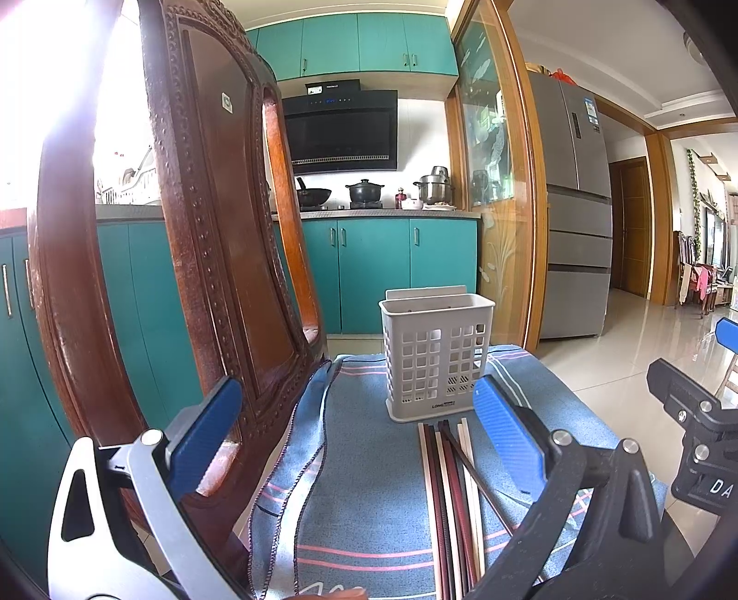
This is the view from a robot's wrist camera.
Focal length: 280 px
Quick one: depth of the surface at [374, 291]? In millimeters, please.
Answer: Roughly 1694 millimeters.
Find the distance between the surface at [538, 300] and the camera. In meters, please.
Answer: Roughly 1.225 meters.
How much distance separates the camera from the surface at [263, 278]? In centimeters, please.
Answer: Roughly 29.8 centimeters.
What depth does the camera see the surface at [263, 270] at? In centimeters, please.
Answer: Roughly 30.1 centimeters.
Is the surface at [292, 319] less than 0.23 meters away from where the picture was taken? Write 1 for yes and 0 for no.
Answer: 0
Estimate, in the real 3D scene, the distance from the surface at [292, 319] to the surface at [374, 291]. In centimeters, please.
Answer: Roughly 136.1 centimeters.
